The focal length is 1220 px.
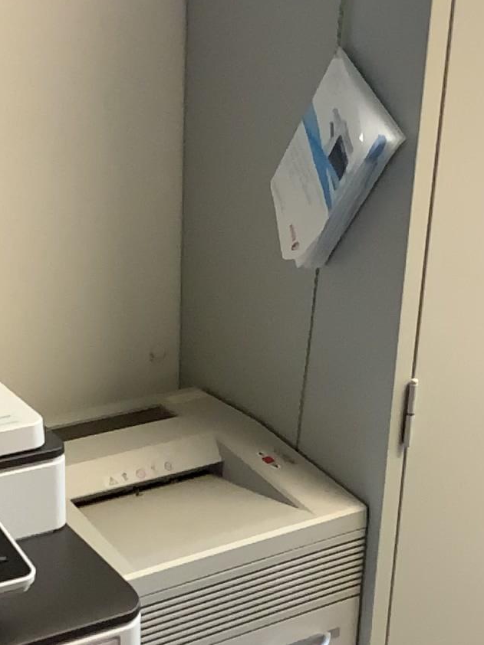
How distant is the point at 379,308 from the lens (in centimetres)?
149

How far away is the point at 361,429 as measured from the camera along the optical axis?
1546 mm

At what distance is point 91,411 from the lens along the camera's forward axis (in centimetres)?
183

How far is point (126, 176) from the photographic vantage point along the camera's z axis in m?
1.82

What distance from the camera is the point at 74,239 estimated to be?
1785mm

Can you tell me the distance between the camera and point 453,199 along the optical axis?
4.87 ft

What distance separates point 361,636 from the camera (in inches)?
64.4

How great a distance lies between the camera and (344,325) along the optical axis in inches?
61.6

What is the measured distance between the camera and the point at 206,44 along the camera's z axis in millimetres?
1742
